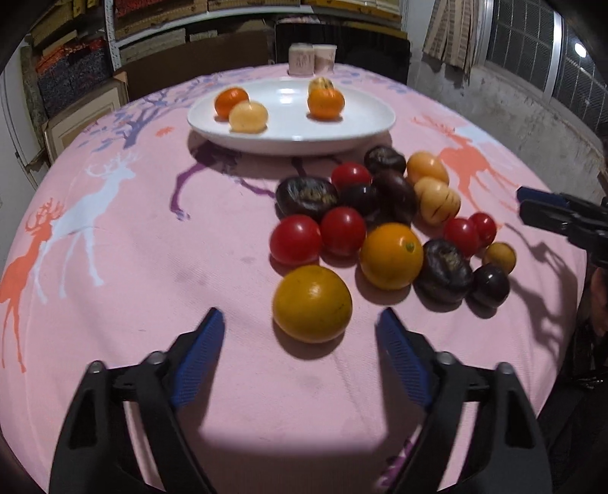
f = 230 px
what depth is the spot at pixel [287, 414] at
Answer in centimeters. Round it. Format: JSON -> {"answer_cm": 9}
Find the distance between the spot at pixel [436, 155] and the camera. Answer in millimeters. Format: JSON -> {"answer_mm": 241}
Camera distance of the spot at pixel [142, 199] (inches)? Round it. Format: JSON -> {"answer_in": 7}
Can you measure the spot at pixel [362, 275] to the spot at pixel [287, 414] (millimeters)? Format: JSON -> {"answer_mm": 91}
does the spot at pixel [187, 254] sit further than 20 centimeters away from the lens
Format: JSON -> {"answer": false}
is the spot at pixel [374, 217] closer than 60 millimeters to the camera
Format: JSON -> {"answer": false}
